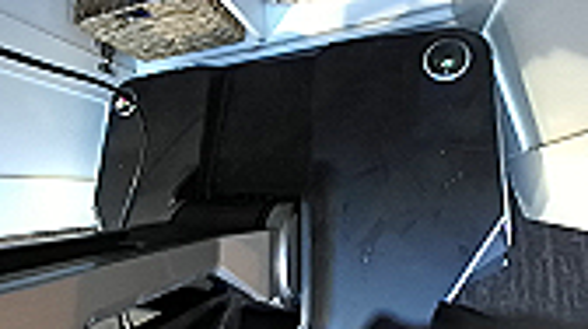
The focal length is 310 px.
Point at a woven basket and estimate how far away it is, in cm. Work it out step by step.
Location: (159, 29)
Endpoints: (85, 29), (243, 29)
Apparent size = 243 - 85 = 158 px
Actual size ≈ 32.6 cm
Distance from the camera = focal length * actual size / apparent size = 310 * 32.6 / 158 = 64.0 cm
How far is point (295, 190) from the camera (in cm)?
46.2
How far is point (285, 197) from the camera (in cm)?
40.5
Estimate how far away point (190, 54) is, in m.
0.762
